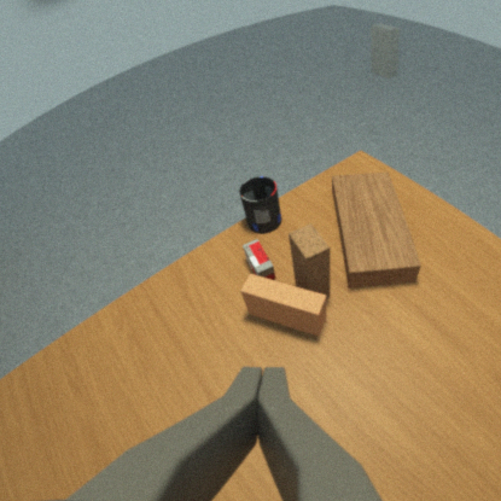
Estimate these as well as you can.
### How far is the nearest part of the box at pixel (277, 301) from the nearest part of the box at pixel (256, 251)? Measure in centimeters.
2.2 centimeters

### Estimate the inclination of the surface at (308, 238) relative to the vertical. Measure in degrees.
90 deg

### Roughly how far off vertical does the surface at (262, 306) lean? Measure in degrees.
0 deg

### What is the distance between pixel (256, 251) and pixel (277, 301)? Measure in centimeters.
11.8 centimeters

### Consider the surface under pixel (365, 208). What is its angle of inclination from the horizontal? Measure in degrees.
0 deg

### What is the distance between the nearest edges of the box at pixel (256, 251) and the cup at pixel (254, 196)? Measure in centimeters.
4.2 centimeters

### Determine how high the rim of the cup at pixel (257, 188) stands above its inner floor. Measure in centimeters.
7.5 centimeters

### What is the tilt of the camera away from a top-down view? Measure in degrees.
41 deg

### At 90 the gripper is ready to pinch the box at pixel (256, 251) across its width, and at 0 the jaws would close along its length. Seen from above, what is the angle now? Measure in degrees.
64 deg

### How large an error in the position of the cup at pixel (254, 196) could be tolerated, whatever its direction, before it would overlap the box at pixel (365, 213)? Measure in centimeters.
9.8 centimeters

